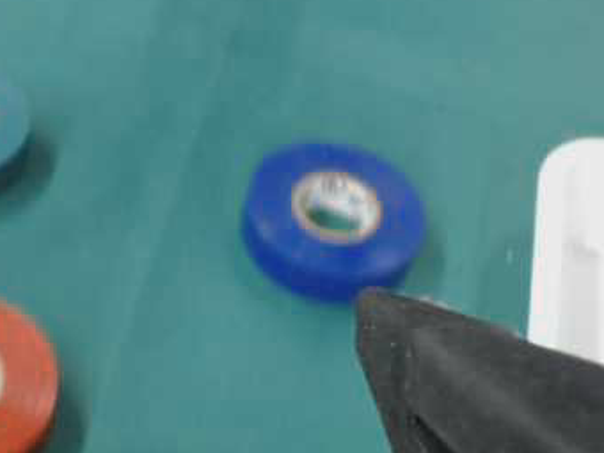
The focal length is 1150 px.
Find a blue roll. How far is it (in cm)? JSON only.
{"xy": [334, 226], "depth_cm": 47.2}
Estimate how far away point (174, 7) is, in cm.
55.7
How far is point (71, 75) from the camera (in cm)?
51.8
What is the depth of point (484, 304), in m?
0.46
